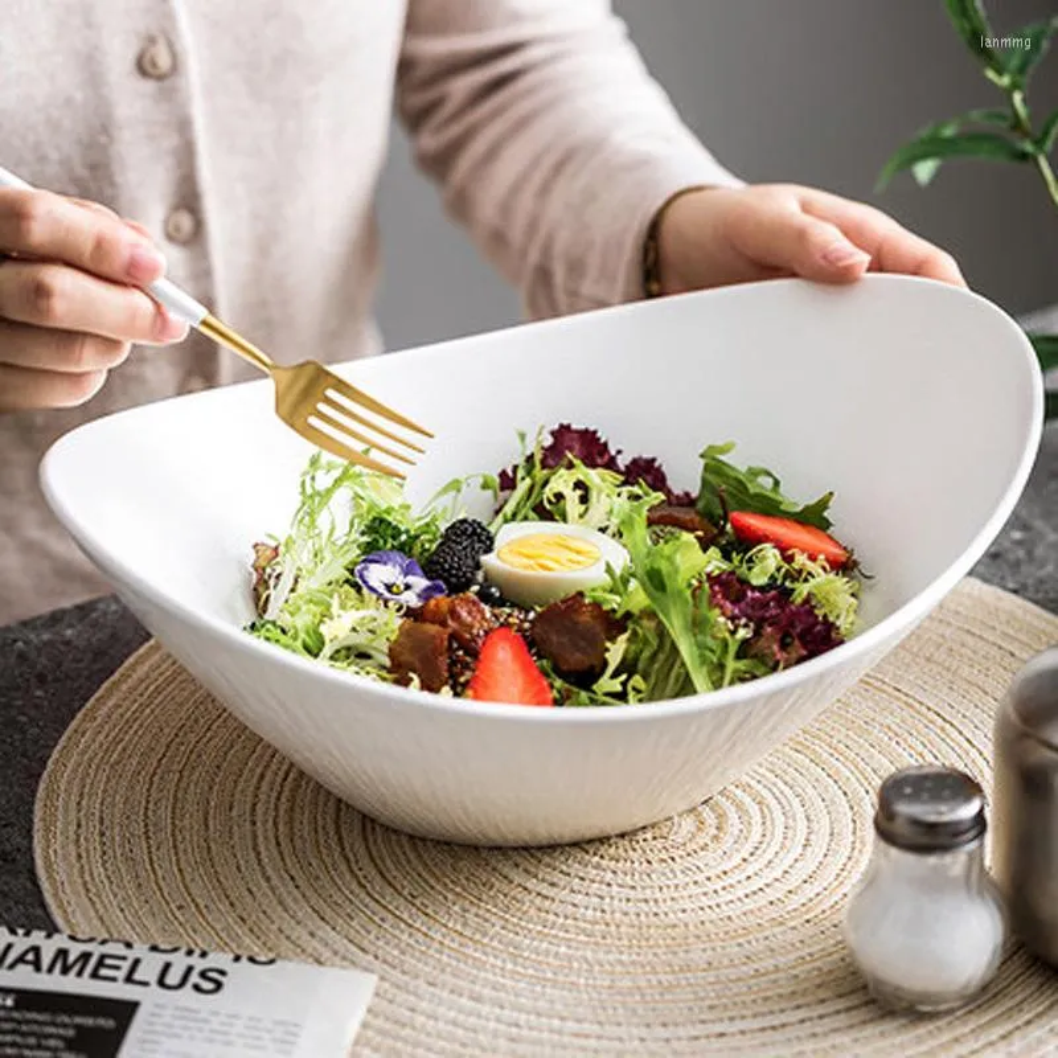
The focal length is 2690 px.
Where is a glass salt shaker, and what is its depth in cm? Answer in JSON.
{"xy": [927, 895], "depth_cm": 72.9}
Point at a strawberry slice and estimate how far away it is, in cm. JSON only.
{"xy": [788, 536], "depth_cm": 90.0}
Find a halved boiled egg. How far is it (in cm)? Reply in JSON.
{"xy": [549, 561], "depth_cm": 89.5}
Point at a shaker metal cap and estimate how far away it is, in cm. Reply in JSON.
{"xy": [930, 810], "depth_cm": 72.3}
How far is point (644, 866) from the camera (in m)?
0.81
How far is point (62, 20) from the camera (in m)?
1.04
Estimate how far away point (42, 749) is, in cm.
88.4
